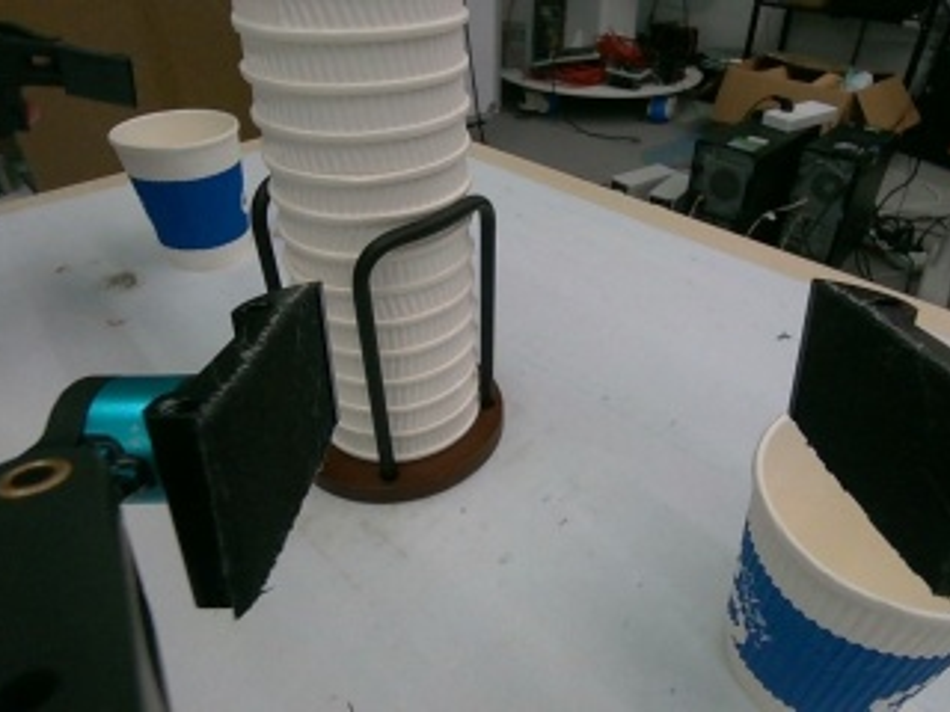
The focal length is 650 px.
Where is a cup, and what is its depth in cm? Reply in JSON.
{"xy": [179, 152], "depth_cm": 40.5}
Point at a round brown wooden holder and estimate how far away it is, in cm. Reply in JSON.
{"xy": [348, 479], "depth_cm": 28.6}
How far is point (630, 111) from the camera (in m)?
3.103
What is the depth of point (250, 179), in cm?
59.3
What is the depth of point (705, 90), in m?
3.210
